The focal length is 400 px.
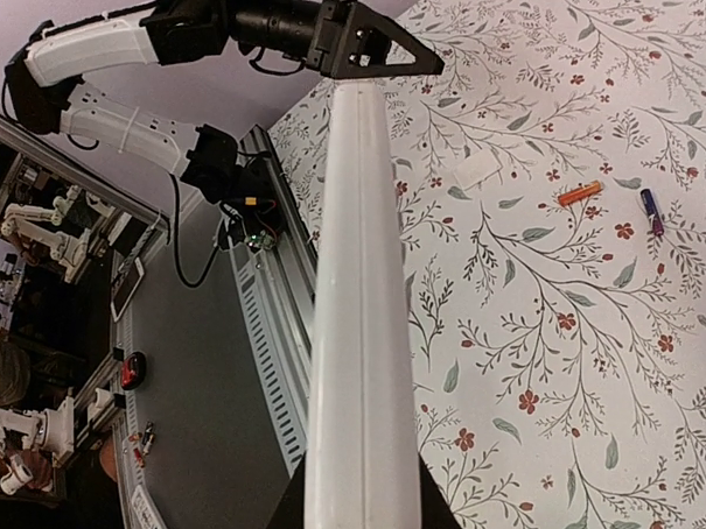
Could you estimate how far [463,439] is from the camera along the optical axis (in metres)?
0.31

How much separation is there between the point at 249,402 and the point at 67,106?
1.463ft

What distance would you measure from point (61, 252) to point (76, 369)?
2499mm

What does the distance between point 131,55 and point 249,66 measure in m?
0.37

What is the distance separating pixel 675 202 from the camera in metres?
0.27

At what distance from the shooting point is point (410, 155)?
475mm

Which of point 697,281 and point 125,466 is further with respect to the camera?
point 125,466

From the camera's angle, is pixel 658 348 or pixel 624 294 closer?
pixel 658 348

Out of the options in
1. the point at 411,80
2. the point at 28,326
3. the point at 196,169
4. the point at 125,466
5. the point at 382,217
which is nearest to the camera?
the point at 382,217

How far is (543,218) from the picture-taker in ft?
1.12

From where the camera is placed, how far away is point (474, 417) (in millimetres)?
312

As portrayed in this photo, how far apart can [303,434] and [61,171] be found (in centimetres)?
67.3

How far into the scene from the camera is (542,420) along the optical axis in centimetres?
27.8

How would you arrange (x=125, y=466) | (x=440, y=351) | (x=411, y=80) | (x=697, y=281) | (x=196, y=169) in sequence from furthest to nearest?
(x=125, y=466) > (x=411, y=80) > (x=196, y=169) > (x=440, y=351) > (x=697, y=281)

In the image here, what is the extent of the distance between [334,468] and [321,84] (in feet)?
2.36

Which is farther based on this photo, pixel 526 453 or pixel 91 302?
pixel 91 302

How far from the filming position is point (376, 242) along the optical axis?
0.245 ft

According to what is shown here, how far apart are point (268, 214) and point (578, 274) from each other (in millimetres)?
426

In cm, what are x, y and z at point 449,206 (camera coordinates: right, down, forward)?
(10.3, -6.1, 41.1)

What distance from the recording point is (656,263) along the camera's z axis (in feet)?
0.87

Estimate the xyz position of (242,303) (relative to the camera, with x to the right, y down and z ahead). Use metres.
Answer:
(-0.157, 0.056, 0.551)

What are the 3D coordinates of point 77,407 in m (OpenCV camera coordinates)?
(-0.676, 0.354, 0.777)

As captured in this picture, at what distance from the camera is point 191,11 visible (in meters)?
0.30
